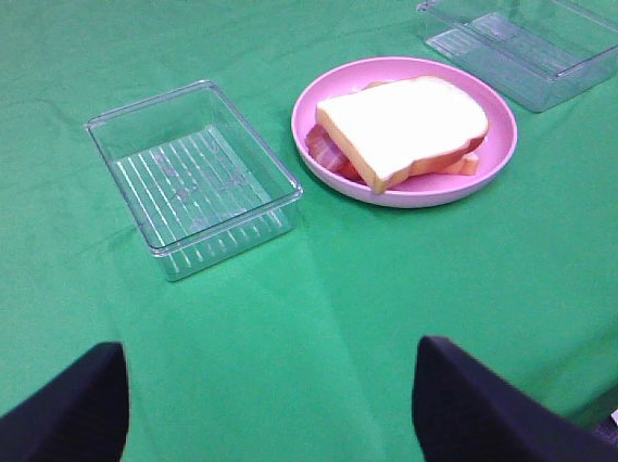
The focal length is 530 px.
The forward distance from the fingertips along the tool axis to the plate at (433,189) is 36.7 cm.
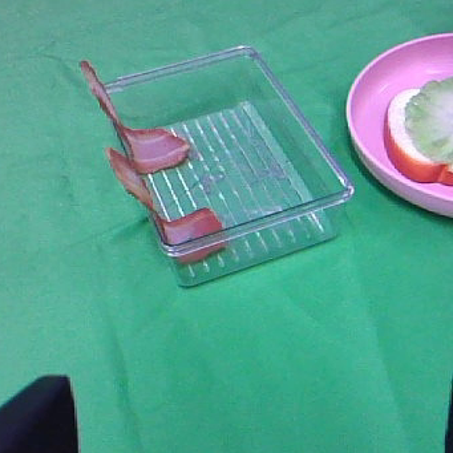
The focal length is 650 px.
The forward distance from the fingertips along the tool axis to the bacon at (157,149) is 42.4 cm.
